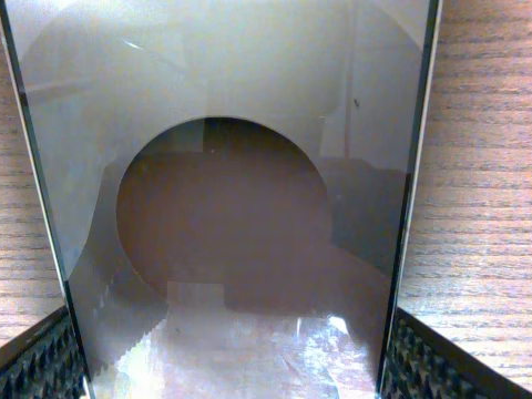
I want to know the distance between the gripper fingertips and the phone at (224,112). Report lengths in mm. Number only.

57

